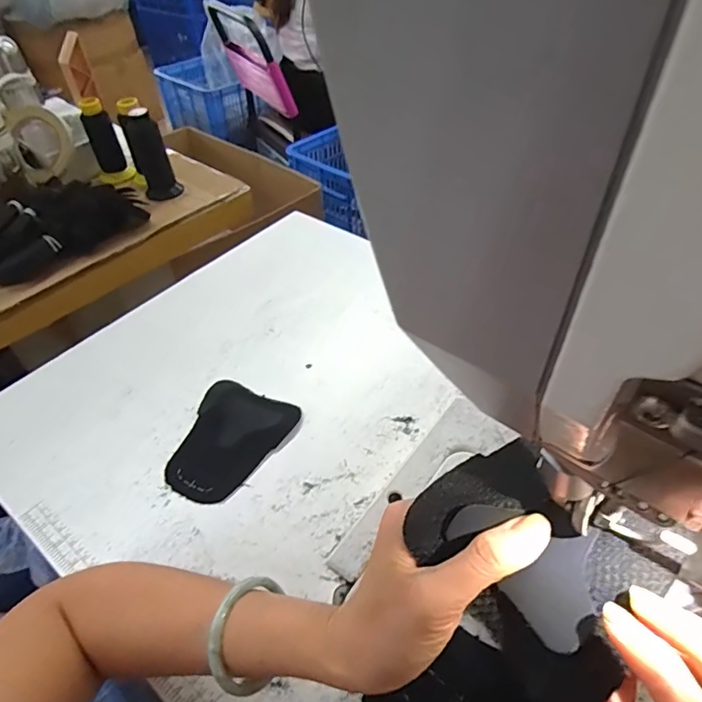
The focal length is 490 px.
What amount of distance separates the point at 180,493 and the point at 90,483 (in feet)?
0.283

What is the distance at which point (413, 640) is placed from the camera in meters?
0.205

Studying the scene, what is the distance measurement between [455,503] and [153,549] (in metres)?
0.296

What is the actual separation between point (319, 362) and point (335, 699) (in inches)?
12.50

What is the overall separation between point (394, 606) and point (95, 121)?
0.820 m

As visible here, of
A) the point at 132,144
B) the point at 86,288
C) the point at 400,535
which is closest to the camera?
the point at 400,535

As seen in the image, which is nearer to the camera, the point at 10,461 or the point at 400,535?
the point at 400,535

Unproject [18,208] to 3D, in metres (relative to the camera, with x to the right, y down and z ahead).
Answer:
(-0.425, -0.179, 0.637)

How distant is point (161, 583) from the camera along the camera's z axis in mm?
304

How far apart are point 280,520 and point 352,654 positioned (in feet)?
0.694

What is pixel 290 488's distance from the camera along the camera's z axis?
17.42 inches

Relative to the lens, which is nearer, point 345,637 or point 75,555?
point 345,637

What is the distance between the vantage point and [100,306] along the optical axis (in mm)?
708

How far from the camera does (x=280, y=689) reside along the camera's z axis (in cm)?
33.3

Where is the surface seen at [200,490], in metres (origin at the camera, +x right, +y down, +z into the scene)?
(-0.136, 0.128, 0.440)

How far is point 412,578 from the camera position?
21.1 centimetres

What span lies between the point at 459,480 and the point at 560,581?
5.8 centimetres

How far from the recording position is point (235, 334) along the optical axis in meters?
0.572

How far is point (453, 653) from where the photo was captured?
301 mm

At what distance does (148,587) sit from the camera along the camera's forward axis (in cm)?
30.1

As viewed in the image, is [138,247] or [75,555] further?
[138,247]

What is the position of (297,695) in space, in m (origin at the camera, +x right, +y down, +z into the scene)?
(-0.037, 0.240, 0.331)

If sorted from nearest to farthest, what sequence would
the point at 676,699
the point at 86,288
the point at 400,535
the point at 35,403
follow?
1. the point at 676,699
2. the point at 400,535
3. the point at 35,403
4. the point at 86,288
